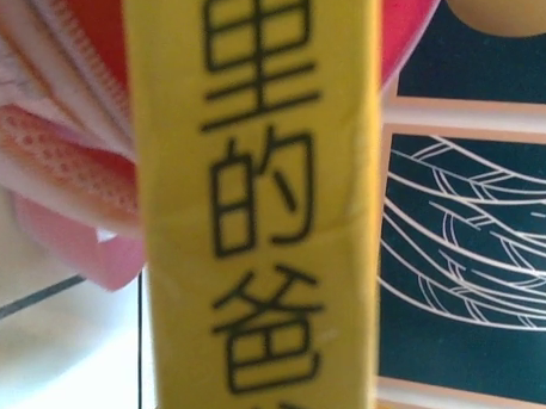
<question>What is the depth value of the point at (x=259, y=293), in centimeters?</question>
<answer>I'd say 4.7 centimeters.</answer>
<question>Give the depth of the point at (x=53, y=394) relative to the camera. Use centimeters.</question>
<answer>Roughly 17.4 centimeters.</answer>
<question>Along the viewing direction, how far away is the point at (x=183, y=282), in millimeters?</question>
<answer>Close to 47 millimeters.</answer>
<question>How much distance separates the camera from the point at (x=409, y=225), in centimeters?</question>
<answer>Close to 55.9 centimeters.</answer>
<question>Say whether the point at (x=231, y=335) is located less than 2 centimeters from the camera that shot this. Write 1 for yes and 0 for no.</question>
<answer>0</answer>
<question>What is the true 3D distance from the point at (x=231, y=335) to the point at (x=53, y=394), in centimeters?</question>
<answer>roughly 16.1 centimeters</answer>
